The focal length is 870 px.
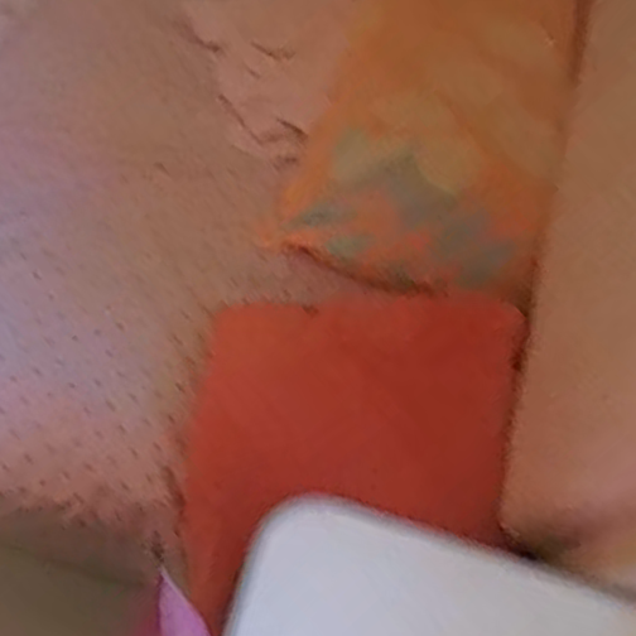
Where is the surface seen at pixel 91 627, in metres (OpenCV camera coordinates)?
(-0.406, 0.556, 1.543)

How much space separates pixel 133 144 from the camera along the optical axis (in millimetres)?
1135

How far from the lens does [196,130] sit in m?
1.153

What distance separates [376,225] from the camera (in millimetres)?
1059

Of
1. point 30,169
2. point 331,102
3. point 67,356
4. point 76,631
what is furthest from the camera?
point 76,631

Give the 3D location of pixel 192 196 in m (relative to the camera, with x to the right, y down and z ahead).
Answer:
(-0.161, -0.156, 1.107)

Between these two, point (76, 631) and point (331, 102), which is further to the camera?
point (76, 631)

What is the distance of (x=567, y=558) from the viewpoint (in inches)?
30.34

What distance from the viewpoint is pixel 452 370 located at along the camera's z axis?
905 millimetres

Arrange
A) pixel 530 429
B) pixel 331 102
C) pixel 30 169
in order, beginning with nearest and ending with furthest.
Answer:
pixel 530 429 < pixel 30 169 < pixel 331 102

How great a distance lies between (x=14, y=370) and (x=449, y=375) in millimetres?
475

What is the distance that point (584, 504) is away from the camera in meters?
0.761

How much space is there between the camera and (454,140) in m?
1.111

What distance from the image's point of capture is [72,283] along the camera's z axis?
1.003 m

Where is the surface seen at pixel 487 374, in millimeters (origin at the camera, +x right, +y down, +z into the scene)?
(174, 58, 897)

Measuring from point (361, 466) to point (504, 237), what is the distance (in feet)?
1.014

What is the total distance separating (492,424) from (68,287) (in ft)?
1.642

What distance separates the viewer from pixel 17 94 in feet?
3.717

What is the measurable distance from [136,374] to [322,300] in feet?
0.747

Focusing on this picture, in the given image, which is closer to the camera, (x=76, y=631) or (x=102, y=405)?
(x=102, y=405)

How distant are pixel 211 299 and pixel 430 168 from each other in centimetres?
32.1

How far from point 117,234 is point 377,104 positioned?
15.43 inches

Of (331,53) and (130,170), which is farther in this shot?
(331,53)
